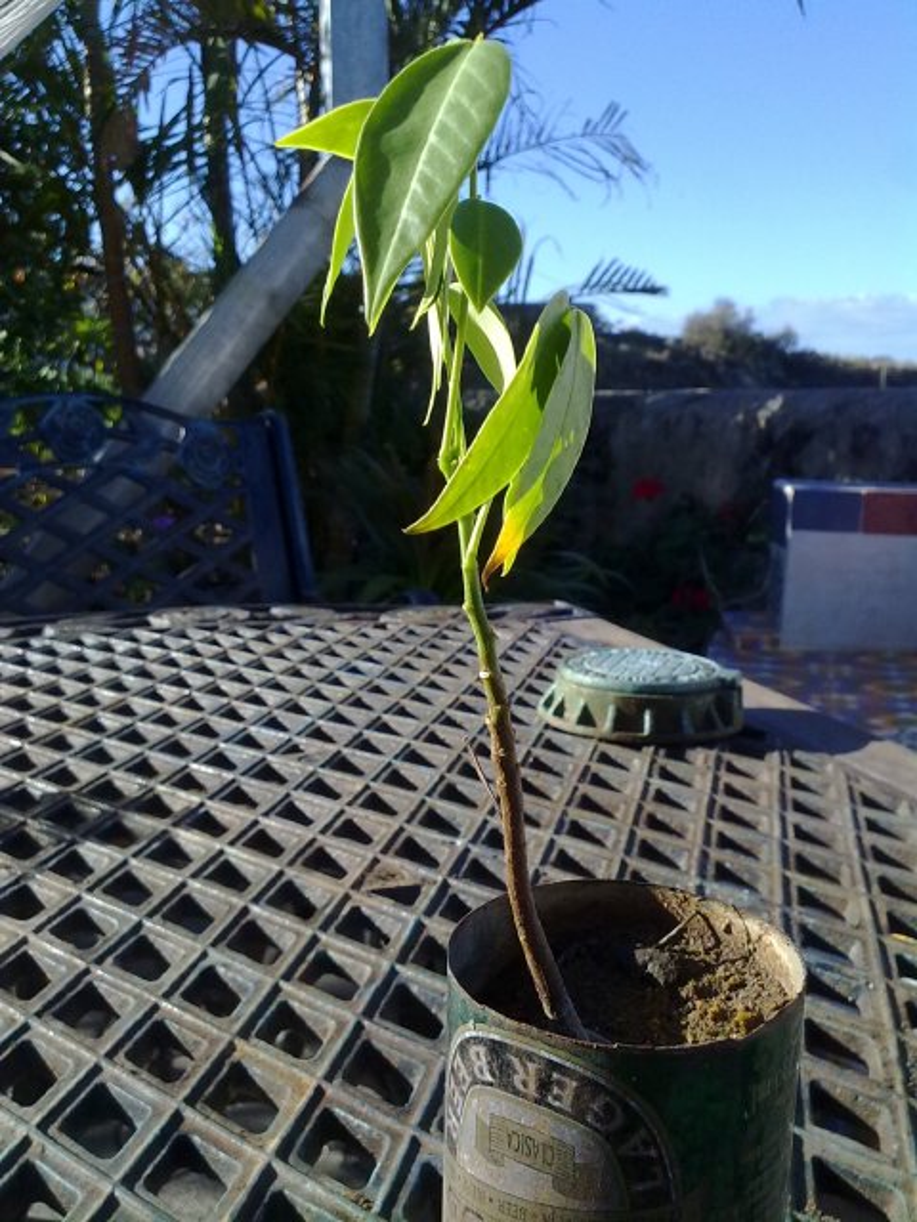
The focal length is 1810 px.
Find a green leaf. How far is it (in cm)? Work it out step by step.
Pixel: (423, 155)
Edges: (369, 327), (476, 41)
Size in the image = √((476 - 369)² + (327 - 41)²) = 305 px
True size ≈ 5.1 cm
Distance from the camera = focal length · true size / size in the image = 1810 · 5.1 / 305 = 30.3 cm
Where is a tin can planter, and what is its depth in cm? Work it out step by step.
Pixel: (612, 1093)
Edges: (451, 1051), (791, 1119)
Size in the image = √((791 - 451)² + (1119 - 1051)²) = 347 px
True size ≈ 6.8 cm
Distance from the camera = focal length · true size / size in the image = 1810 · 6.8 / 347 = 35.5 cm
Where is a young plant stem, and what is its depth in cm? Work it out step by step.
Pixel: (512, 802)
Edges: (459, 524), (566, 1032)
Size in the image = √((566 - 459)² + (1032 - 524)²) = 519 px
True size ≈ 10.8 cm
Distance from the camera = focal length · true size / size in the image = 1810 · 10.8 / 519 = 37.7 cm
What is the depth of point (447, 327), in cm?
35.9
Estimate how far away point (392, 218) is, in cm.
30.2
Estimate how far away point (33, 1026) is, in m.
0.507
